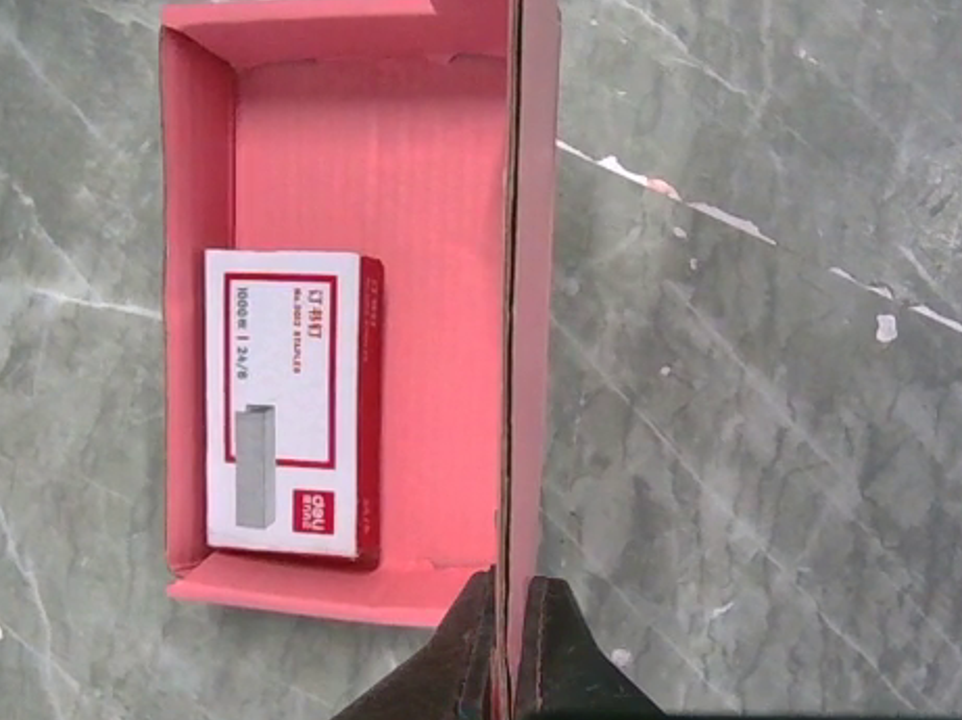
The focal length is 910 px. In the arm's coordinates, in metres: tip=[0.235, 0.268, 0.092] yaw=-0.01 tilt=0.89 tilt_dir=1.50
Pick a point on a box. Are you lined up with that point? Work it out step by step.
Box: pixel (293, 303)
Spot straight below the gripper: (513, 567)
Offset right in the picture ~ -0.050 m
Offset up in the picture ~ 0.062 m
Picture right, in the arm's axes = (cos(yaw), sin(yaw)) = (cos(-0.01), sin(-0.01)) = (1.000, -0.010)
Picture up, in the arm's axes = (-sin(yaw), cos(yaw)) = (0.010, 1.000)
Move = offset right * picture right + offset up * picture up = -0.050 * (1.000, -0.010) + 0.062 * (0.010, 1.000) = (-0.049, 0.062) m
Goal = tip + move = (0.235, 0.268) + (-0.049, 0.062) = (0.186, 0.330) m
Length of the move = sqrt((-0.049)**2 + 0.062**2) = 0.079 m
Lined up (within 0.02 m)? 0.079 >= 0.02, so no
